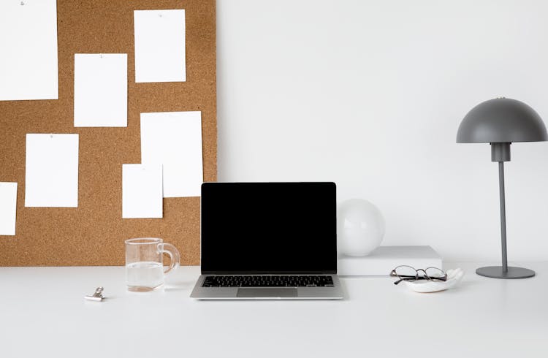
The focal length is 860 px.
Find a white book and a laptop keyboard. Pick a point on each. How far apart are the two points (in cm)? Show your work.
White book: pixel (389, 261), depth ≈ 192.0 cm
Laptop keyboard: pixel (267, 282), depth ≈ 184.9 cm
Gap across the image ≈ 27.2 cm
Depth gap = 192.0 − 184.9 = 7.1 cm
Total distance = √(gap across the image² + depth gap²) = √(27.2² + 7.1²) = 28.1 cm
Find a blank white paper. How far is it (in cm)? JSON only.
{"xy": [174, 150], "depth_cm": 209.7}
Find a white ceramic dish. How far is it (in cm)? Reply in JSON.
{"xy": [435, 284], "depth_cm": 177.3}
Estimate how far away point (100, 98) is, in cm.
209.6
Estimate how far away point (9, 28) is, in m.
2.102
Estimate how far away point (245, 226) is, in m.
1.938
